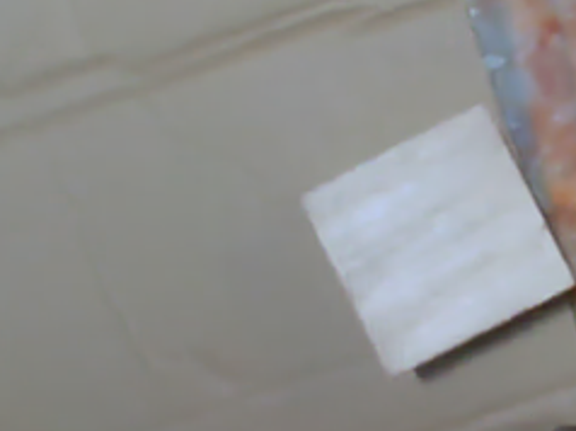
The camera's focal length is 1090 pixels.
To protect a centred gripper from the block near <432, 228>, on which side should a bumper pad go, left or right?
right

If the two vertical halves of the frame changed places, would the block near <432, 228> be found to the left of the centre line?
yes

